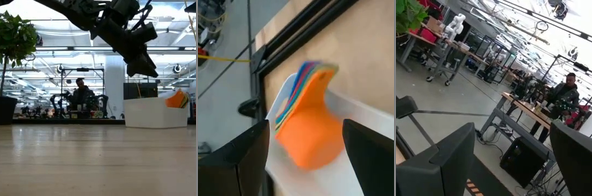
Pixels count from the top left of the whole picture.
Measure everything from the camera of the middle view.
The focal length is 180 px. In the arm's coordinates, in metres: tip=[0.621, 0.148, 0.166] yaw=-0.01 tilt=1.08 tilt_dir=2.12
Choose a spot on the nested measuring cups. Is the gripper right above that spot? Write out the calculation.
Nested measuring cups: at (308, 122)
Spot straight below the gripper: (391, 159)
Gap right in the image ≈ -0.059 m
Gap up in the image ≈ 0.041 m
Image right, in the arm's axes = (cos(yaw), sin(yaw)) = (cos(-0.01), sin(-0.01)) = (1.000, -0.010)
Image up, in the arm's axes = (-sin(yaw), cos(yaw)) = (0.010, 1.000)
Move = gap right × image right + gap up × image up = -0.059 × (1.000, -0.010) + 0.041 × (0.010, 1.000) = (-0.059, 0.042) m
New position = tip + move = (0.621, 0.148) + (-0.059, 0.042) = (0.562, 0.190) m
Length of the move = √((-0.059)² + 0.042²) = 0.072 m
Lined up (within 0.02 m)? 0.072 ≥ 0.02, so no
